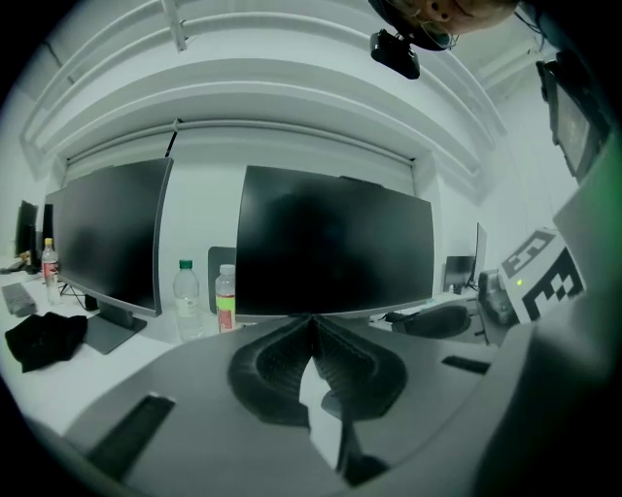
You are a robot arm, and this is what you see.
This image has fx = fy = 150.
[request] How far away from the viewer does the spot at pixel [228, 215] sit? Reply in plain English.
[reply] It's about 68 cm away.
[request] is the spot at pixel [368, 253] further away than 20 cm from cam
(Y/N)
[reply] Y.
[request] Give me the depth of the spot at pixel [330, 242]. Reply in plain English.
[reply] I'd say 29 cm.
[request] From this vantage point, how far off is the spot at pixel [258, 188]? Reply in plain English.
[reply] The depth is 27 cm.
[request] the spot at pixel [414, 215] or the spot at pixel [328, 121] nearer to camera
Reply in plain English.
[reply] The spot at pixel [414, 215] is closest.
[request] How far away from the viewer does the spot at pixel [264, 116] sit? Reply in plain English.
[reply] Approximately 68 cm.
